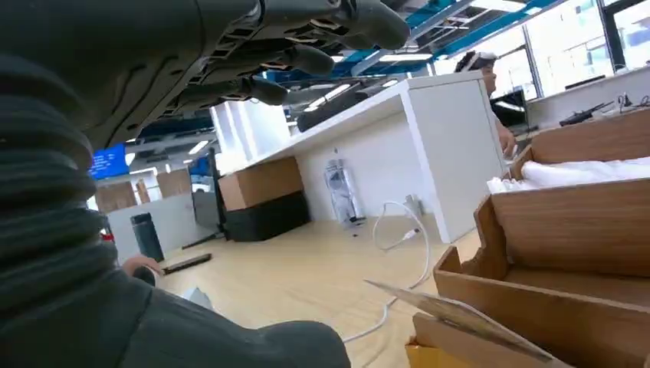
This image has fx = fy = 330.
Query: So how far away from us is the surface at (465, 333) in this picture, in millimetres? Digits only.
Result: 143
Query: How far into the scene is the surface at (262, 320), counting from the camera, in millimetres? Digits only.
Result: 391
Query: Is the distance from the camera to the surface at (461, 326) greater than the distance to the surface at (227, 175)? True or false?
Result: false
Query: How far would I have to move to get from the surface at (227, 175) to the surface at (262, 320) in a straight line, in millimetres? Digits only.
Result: 762
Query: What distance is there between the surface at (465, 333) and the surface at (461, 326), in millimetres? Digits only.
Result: 4
